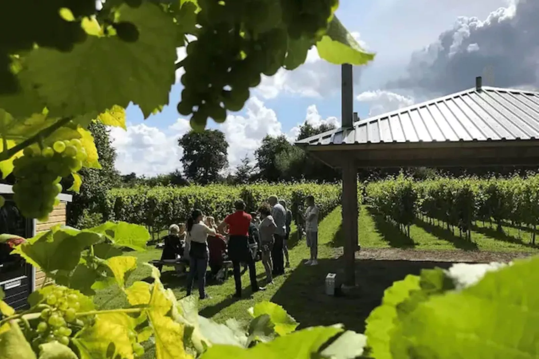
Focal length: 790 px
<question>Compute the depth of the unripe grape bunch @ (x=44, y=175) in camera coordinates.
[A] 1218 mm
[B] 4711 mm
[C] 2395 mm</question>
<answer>A</answer>
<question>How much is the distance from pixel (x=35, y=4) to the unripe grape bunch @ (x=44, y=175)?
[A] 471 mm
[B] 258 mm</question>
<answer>B</answer>
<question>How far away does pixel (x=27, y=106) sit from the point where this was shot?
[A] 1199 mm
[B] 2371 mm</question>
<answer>A</answer>
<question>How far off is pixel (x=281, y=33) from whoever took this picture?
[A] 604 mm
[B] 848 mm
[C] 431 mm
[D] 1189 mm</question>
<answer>D</answer>
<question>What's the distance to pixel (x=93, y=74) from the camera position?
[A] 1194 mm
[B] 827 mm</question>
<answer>A</answer>
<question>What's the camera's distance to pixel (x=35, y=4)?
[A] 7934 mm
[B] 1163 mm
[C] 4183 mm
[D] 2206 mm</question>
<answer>B</answer>
